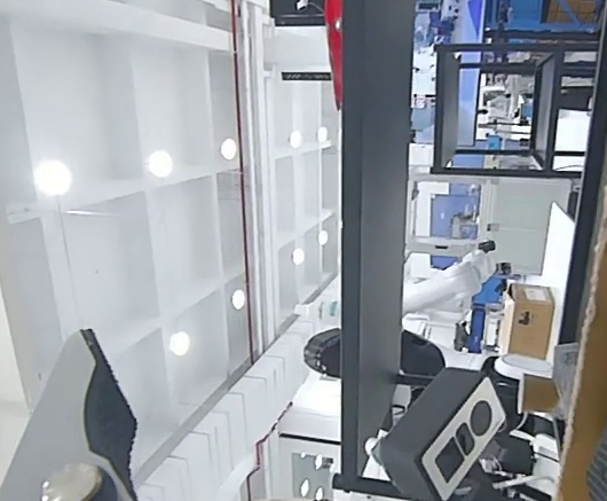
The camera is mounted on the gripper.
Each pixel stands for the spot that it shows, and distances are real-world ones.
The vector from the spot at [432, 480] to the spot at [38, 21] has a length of 470 cm.
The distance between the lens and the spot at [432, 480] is 26 cm.
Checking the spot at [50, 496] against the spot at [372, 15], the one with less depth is the spot at [50, 496].
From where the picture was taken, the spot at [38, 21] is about 420 cm away.
